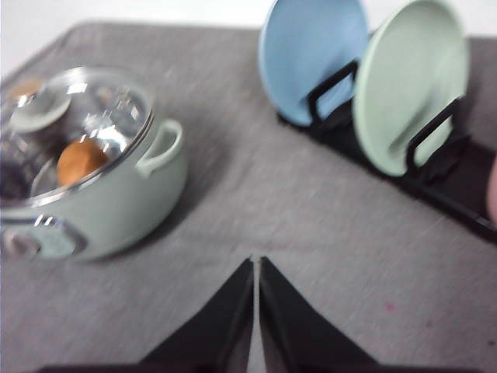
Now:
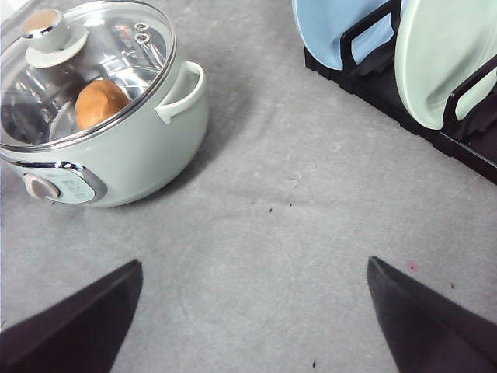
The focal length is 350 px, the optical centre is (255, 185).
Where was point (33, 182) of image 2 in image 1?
[14, 238]
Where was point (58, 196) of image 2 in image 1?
[37, 252]
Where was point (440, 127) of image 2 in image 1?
[403, 173]
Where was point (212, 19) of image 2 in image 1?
[191, 81]
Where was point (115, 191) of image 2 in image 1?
[95, 244]
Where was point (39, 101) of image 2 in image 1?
[22, 161]
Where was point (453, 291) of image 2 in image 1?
[429, 329]
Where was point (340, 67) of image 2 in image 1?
[308, 124]
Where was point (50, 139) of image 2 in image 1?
[32, 196]
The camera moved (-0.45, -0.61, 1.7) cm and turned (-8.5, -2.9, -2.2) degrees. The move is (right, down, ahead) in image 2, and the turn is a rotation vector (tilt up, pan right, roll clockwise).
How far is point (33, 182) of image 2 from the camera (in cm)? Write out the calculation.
Match in image 1: (14, 238)
Lens distortion: small
Without the rotation = (14, 238) rotated by (8.5, 2.9, 2.2) degrees = (41, 176)
Parallax in x = 41 - 33 = 8 px, too small to triangulate
Depth: about 37.1 cm
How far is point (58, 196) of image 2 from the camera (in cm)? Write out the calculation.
Match in image 1: (37, 252)
Lens distortion: small
Without the rotation = (37, 252) rotated by (8.5, 2.9, 2.2) degrees = (63, 190)
Parallax in y = 190 - 196 = -6 px, too small to triangulate
Depth: about 39.3 cm
